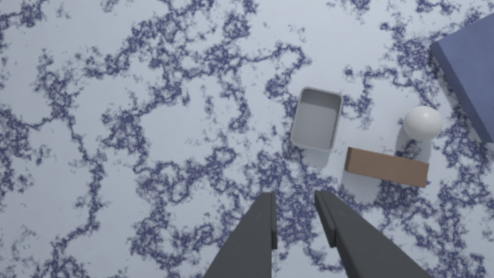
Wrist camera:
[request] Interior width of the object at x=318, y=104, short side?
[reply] 0.047 meters
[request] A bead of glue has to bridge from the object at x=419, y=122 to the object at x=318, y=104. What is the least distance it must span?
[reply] 0.071 meters
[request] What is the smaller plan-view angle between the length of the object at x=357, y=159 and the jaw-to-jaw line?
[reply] 13 degrees
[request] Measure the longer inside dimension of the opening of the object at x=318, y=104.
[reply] 0.066 meters
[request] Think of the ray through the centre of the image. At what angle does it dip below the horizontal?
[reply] 81 degrees
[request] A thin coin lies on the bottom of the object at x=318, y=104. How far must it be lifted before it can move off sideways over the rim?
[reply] 0.013 meters
